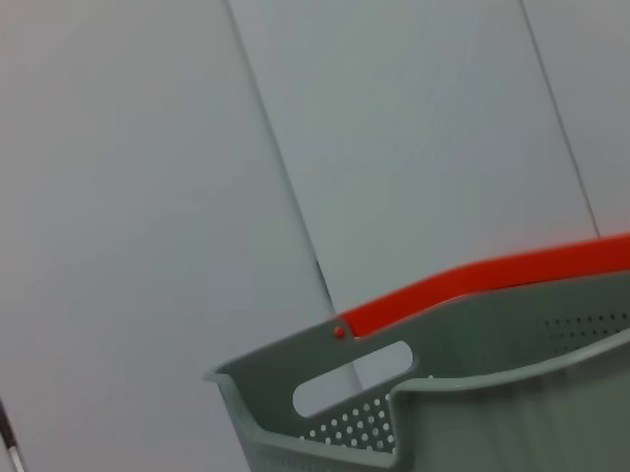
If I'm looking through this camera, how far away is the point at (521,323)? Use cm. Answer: 67.4 cm
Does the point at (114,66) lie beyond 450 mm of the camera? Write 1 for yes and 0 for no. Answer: 1
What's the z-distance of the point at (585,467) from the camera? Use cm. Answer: 32.1 cm
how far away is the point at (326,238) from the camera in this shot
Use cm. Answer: 94.1 cm
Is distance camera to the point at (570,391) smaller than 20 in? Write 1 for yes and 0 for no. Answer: 1
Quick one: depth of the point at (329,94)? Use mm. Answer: 853 mm
